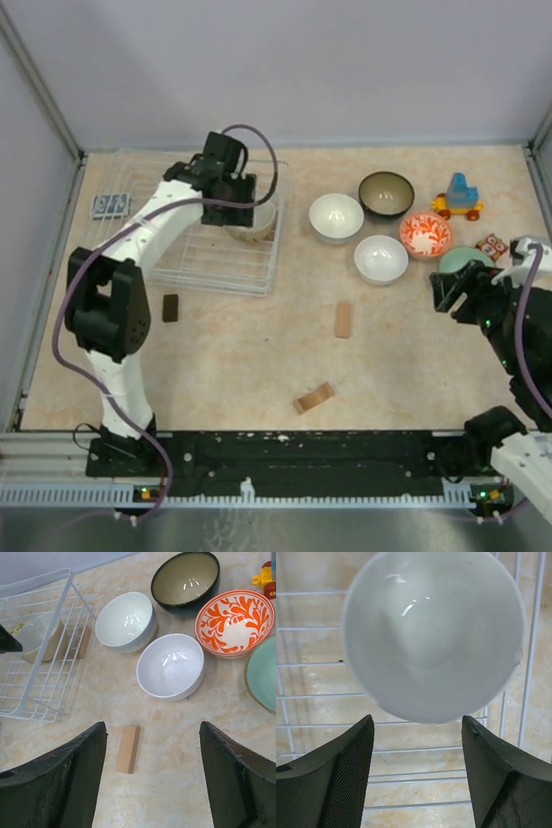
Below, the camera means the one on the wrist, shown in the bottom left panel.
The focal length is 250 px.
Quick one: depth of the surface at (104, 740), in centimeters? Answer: 14.3cm
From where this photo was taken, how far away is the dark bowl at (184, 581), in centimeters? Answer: 45.9cm
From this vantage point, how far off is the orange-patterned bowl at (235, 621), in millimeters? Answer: 395mm
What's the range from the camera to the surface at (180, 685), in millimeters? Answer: 413mm
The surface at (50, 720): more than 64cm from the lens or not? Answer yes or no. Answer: no
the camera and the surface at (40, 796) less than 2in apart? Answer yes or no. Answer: no
